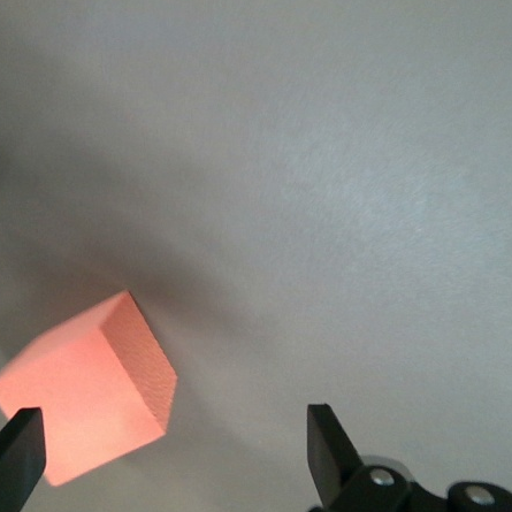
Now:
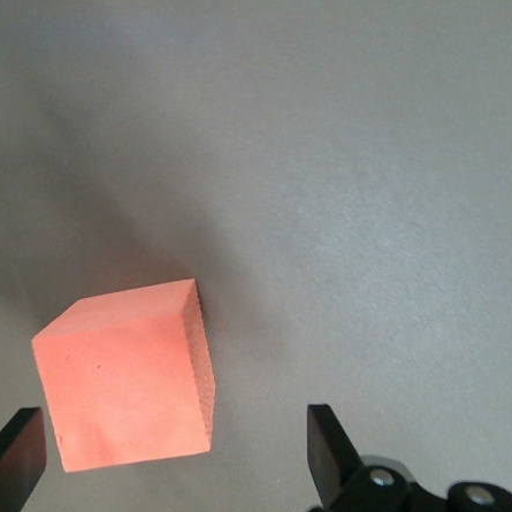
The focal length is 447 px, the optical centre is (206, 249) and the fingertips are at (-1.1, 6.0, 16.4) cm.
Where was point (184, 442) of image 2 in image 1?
[140, 433]
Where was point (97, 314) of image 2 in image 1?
[46, 347]
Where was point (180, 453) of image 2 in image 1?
[137, 444]
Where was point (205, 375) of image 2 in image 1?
[153, 371]
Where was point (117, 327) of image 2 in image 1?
[61, 353]
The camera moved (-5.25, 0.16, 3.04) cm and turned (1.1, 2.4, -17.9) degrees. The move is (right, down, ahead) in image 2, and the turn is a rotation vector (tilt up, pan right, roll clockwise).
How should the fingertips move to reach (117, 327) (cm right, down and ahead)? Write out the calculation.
In image 1: (61, 353)
Lens distortion: small
With the camera's turn undone = (61, 353) rotated by (-1.1, -2.4, 17.9) degrees = (13, 310)
Parallax in x = 13 − 117 = -104 px
Pixels from centre = 13 − 206 = -193 px
Depth = (focal length × move right − pixels from centre × move ahead) ÷ parallax = (447 × (-5.25) − (-193) × 3.04) ÷ (-104) = (-2346.75 − (-586.72)) ÷ (-104) = -1760.03 ÷ (-104) = 16.9 cm
Right of the camera = (x − centre x) × depth ÷ focal length = (117 − 206) × 16.9 ÷ 447 = -3.4 cm
Down from the camera = (y − centre y) × depth ÷ focal length = (327 − 249) × 16.9 ÷ 447 = 2.9 cm
From the fingertips = (right, down, depth) − fingertips = (-3.4, 2.9, 16.9) − (-1.1, 6.0, 16.4) = (-2.3, -3.1, 0.5) cm
Is that point where the fingertips would close? no
